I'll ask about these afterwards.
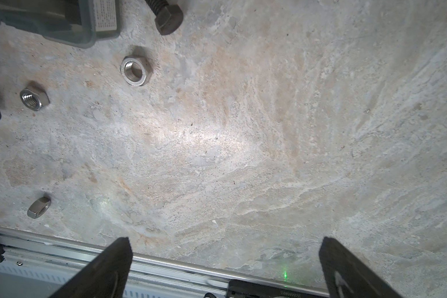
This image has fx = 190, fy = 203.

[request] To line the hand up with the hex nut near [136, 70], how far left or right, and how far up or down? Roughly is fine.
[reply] 82 mm to the left and 58 mm up
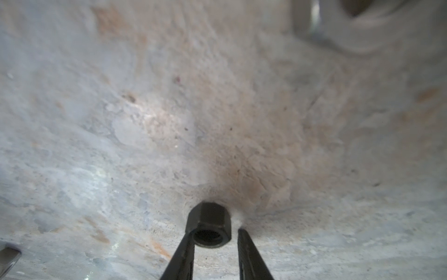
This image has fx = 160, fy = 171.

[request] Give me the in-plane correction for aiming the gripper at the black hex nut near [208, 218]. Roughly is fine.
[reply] 2 mm to the left and 25 mm up
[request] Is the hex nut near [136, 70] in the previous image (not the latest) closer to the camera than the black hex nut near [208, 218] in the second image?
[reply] nope
